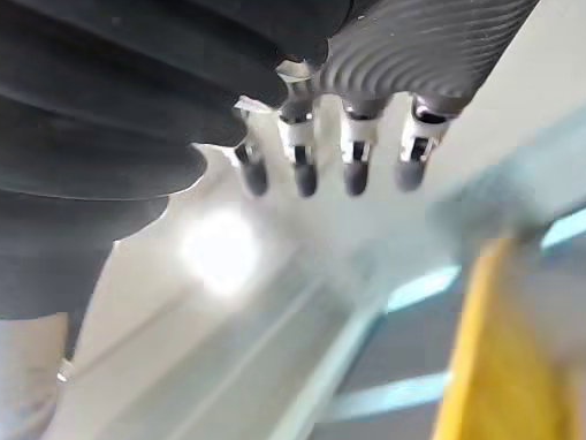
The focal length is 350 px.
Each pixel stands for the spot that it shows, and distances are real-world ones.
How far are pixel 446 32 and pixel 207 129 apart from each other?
13.3 cm

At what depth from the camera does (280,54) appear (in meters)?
0.079

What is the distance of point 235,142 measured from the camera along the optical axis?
10.9 cm

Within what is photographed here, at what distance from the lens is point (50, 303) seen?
6.34 inches

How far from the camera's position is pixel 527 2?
0.151m

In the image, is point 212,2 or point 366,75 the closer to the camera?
point 212,2

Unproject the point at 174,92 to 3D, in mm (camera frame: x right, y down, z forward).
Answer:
(-26, -28, 79)

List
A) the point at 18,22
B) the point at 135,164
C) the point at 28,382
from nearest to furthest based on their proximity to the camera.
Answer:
the point at 18,22, the point at 135,164, the point at 28,382

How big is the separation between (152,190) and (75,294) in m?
0.086

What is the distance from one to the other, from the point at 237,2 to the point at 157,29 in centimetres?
1.4

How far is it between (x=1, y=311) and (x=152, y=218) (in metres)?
0.077

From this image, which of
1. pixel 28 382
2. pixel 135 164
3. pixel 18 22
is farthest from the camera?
pixel 28 382

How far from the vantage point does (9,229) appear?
0.124 meters

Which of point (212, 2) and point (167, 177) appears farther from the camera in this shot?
point (167, 177)

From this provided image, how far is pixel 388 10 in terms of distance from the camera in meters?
0.154

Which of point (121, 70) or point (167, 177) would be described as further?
point (167, 177)

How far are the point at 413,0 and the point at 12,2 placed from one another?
14.4 cm

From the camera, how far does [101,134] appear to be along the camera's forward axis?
99mm

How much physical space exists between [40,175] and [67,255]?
0.170 feet

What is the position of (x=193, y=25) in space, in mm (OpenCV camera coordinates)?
(-17, -34, 62)

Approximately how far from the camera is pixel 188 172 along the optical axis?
0.125m

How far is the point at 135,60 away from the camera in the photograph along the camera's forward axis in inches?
2.71

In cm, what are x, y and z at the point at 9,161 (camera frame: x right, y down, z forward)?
(-8.0, -1.6, 10.1)
